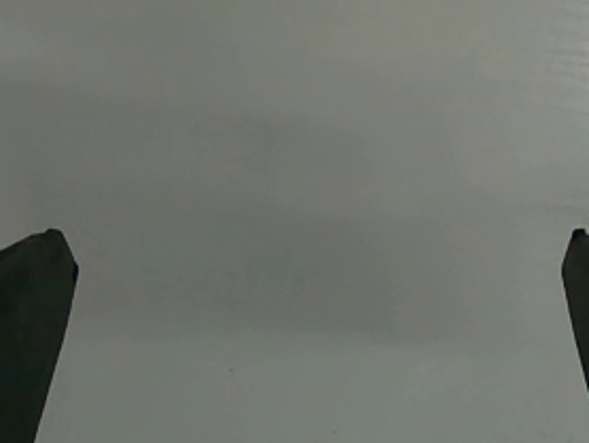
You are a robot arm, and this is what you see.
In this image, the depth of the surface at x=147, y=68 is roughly 27.0 cm.
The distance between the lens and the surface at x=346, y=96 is 25.9 cm.
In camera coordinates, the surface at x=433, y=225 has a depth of 26.3 cm.
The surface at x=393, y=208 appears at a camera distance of 26.4 cm.
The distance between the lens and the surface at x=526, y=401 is 26.9 cm.
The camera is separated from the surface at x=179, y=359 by 29.1 cm.
